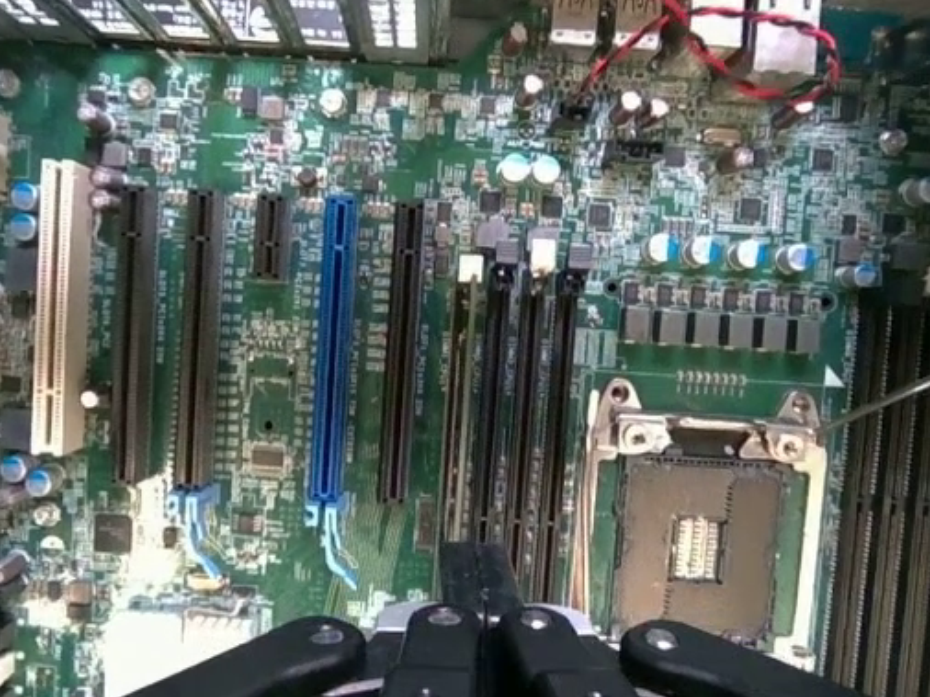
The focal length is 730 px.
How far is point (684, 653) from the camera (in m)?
0.099
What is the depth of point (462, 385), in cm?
22.1
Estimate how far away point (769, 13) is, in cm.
18.5
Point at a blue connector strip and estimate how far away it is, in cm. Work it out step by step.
Position in the image: (335, 308)
Edge pixels: (330, 569), (332, 195)
Size in the image = sqrt((332 - 330)**2 + (569 - 195)**2) = 374 px
Real size ~ 11.0 cm
Distance from the camera = focal length * real size / size in the image = 730 * 11.0 / 374 = 21.5 cm
